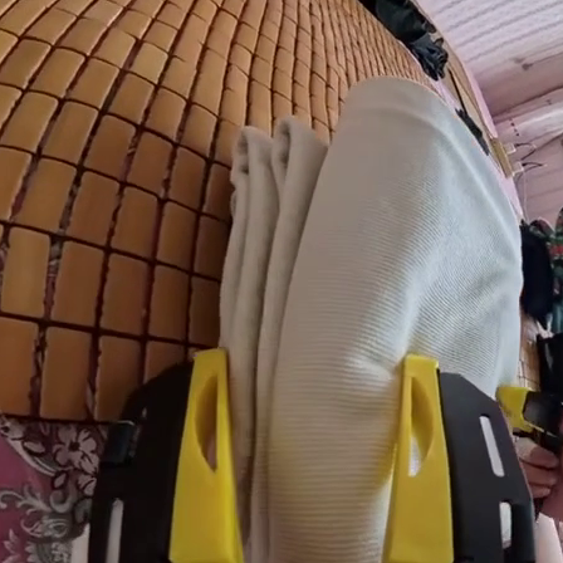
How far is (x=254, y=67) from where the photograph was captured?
34.0cm

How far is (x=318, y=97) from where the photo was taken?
0.41 meters

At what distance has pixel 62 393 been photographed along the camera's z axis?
14.8 centimetres

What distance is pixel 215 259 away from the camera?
0.23 metres

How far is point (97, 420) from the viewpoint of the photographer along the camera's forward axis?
15.6 cm

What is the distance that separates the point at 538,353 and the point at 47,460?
4.265 feet

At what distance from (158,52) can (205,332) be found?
227 millimetres

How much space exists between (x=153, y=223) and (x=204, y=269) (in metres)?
0.04

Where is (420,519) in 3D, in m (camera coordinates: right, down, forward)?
(0.028, 0.048, 0.058)

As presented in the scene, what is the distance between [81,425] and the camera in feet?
0.49

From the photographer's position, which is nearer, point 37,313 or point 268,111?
point 37,313

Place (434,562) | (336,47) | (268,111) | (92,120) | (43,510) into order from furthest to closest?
(336,47) → (268,111) → (92,120) → (43,510) → (434,562)

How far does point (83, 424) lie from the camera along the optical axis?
15.2 cm

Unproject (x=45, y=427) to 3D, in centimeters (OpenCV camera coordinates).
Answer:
(-11.5, 6.3, 13.9)

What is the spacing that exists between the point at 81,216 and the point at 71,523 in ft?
0.52

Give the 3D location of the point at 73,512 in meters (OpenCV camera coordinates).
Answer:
(-0.107, 0.106, 0.133)

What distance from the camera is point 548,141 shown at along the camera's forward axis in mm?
2054

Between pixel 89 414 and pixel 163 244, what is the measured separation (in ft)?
0.35

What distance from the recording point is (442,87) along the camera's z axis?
108.5cm

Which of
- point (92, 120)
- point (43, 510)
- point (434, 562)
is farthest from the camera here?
point (92, 120)

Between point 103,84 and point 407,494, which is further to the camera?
point 103,84

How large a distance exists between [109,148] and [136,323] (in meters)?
0.11

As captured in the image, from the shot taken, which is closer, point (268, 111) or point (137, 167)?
point (137, 167)
